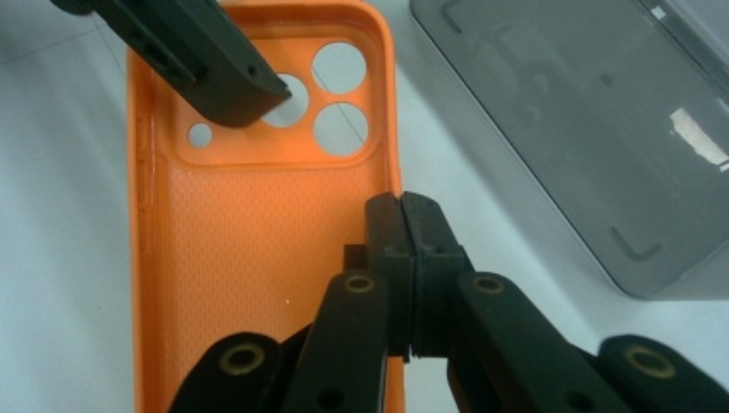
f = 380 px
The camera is 18.6 centimeters above the table.
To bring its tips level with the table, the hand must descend 7.8 centimeters.
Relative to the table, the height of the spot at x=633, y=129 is 0.0 centimeters.
